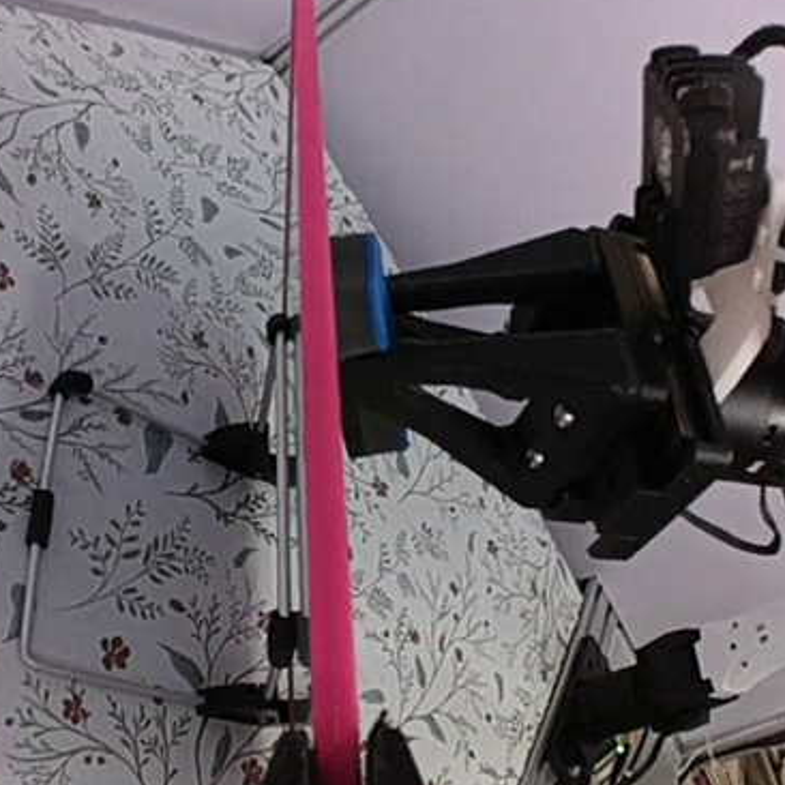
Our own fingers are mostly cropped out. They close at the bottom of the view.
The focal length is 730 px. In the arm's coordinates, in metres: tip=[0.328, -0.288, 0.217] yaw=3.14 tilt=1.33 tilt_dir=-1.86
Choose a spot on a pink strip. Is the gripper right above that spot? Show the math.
Pink strip: pixel (329, 524)
Where the gripper would land: (341, 756)
Error right in the picture ≈ -0.008 m
Error up in the picture ≈ 0.034 m
Picture right, in the arm's axes = (cos(yaw), sin(yaw)) = (cos(3.14), sin(3.14)) = (-1.000, 0.002)
Picture up, in the arm's axes = (-sin(yaw), cos(yaw)) = (-0.002, -1.000)
Move = error right × picture right + error up × picture up = -0.008 × (-1.000, 0.002) + 0.034 × (-0.002, -1.000) = (0.008, -0.034) m
Goal = tip + move = (0.328, -0.288) + (0.008, -0.034) = (0.336, -0.322) m
Length of the move = √(0.008² + (-0.034)²) = 0.035 m
Lined up (within 0.02 m)? 0.035 ≥ 0.02, so no
